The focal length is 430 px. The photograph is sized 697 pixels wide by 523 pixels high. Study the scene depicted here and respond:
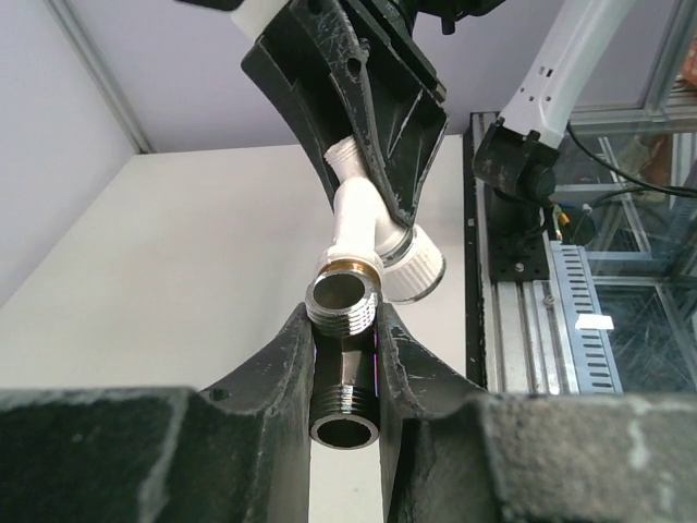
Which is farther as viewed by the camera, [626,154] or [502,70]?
[502,70]

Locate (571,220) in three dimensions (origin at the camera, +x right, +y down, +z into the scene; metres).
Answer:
(0.305, -0.058, 0.585)

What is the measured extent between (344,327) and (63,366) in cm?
58.5

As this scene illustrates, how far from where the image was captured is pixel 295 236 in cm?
65.5

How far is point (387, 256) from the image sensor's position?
20.9 centimetres

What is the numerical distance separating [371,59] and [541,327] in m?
0.378

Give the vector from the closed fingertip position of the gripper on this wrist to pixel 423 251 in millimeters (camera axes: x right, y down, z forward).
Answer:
(38, -24, 67)

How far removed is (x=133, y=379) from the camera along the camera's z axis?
20.54 inches

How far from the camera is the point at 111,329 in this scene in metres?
0.585

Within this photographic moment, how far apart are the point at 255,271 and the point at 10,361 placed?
353mm

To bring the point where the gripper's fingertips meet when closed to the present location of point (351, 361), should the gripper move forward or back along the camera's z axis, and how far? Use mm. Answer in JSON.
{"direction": "back", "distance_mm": 26}

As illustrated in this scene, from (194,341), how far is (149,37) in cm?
60.5

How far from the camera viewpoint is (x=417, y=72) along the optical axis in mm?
232

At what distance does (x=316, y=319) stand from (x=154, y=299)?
563 mm

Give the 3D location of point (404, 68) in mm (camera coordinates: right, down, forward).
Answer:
(27, -100, 218)

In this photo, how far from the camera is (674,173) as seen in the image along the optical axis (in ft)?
2.052

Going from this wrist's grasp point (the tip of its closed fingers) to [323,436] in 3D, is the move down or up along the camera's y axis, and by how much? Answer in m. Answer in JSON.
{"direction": "down", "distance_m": 0.031}

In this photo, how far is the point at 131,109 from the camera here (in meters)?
0.910

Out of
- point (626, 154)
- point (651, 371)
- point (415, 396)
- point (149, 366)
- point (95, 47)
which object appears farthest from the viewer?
point (95, 47)

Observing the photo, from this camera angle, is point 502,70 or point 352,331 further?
point 502,70

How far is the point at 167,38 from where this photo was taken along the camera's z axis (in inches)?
30.95

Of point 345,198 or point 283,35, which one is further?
point 283,35

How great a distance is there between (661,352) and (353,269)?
1.452ft

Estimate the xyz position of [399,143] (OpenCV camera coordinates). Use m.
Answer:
(0.024, -0.061, 0.218)

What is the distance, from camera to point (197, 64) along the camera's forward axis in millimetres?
815

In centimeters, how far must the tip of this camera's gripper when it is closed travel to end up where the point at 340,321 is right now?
2.7

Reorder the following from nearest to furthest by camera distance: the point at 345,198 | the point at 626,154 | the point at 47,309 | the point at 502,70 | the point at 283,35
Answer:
the point at 345,198 → the point at 283,35 → the point at 47,309 → the point at 626,154 → the point at 502,70
